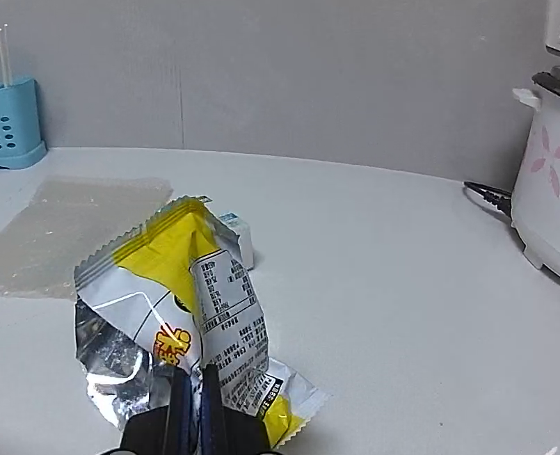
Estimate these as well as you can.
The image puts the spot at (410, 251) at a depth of forty-five centimetres.
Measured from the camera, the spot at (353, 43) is fifty-four centimetres away.
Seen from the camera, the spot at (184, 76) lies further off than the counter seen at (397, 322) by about twenty-two centimetres.
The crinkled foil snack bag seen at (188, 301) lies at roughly twelve centimetres from the camera.
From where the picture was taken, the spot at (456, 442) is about twenty-five centimetres away.
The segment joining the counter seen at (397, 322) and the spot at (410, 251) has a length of twelve centimetres.
